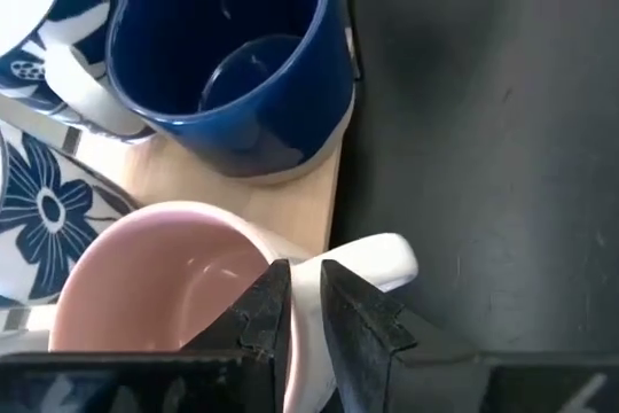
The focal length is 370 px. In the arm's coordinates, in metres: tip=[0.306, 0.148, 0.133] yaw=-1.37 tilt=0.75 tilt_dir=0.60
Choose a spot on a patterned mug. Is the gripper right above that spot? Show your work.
Patterned mug: at (9, 207)
Spot straight below the gripper: (362, 306)
Gap right in the picture ≈ -0.108 m
Gap up in the picture ≈ 0.028 m
Picture right, in the arm's axes = (cos(yaw), sin(yaw)) = (cos(-1.37), sin(-1.37)) = (0.199, -0.980)
Picture up, in the arm's axes = (-sin(yaw), cos(yaw)) = (0.980, 0.199)
Move = gap right · picture right + gap up · picture up = -0.108 · (0.199, -0.980) + 0.028 · (0.980, 0.199) = (0.006, 0.111) m
New position = tip + move = (0.306, 0.148) + (0.006, 0.111) = (0.312, 0.259) m
Distance to move = √(0.006² + 0.111²) = 0.111 m
Lined up (within 0.02 m)? 0.111 ≥ 0.02, so no
